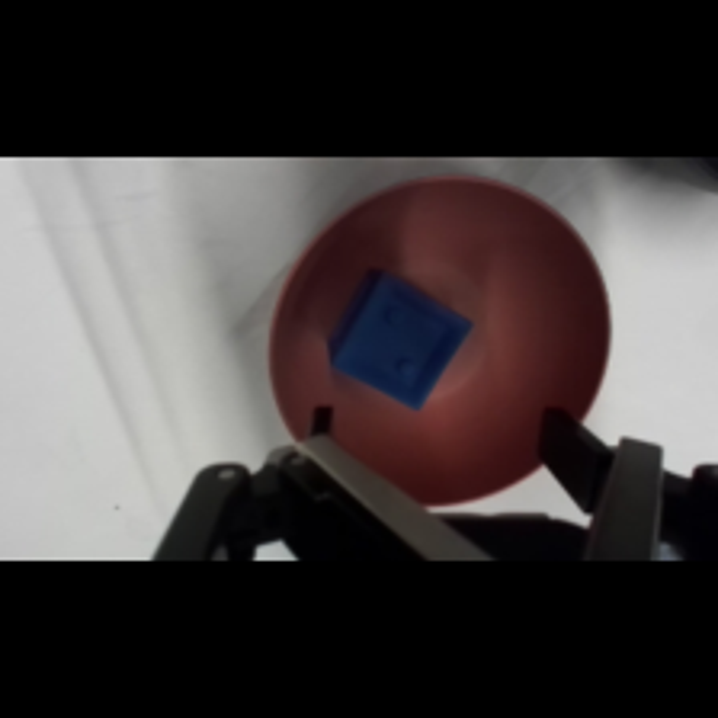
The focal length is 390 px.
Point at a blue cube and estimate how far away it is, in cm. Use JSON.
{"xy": [402, 338], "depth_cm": 21.3}
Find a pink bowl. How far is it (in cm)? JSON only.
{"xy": [530, 306], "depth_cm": 23.3}
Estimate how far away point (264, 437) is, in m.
0.272
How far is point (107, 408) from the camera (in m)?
0.260
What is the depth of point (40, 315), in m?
0.239
